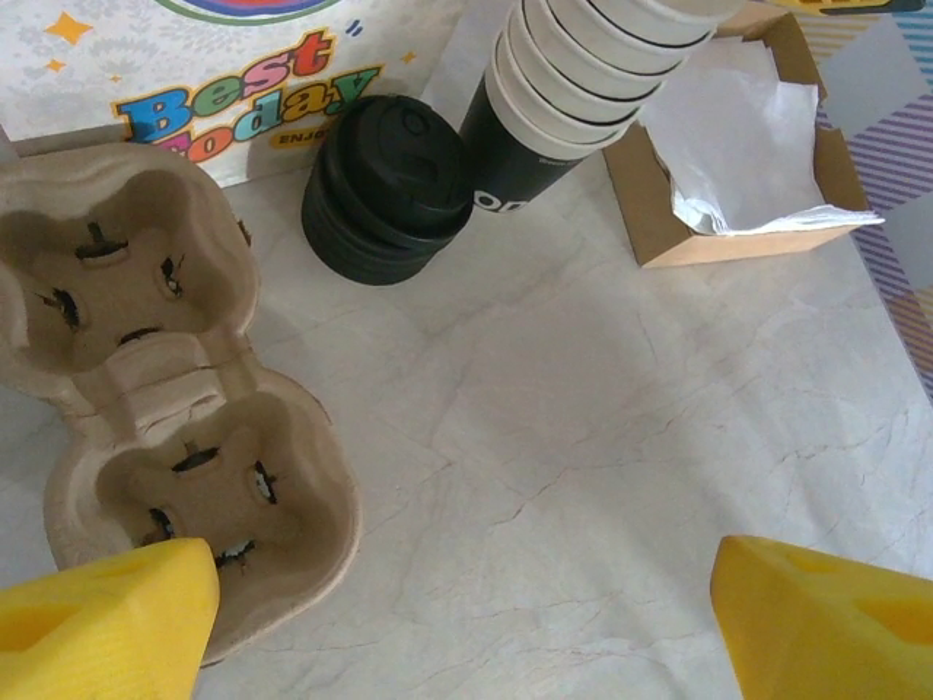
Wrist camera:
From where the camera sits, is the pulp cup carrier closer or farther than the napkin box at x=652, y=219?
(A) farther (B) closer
(B) closer
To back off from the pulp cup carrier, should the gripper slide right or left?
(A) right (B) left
(A) right
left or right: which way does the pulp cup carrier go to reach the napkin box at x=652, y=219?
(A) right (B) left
(A) right
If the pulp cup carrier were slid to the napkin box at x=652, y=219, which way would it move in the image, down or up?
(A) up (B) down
(A) up
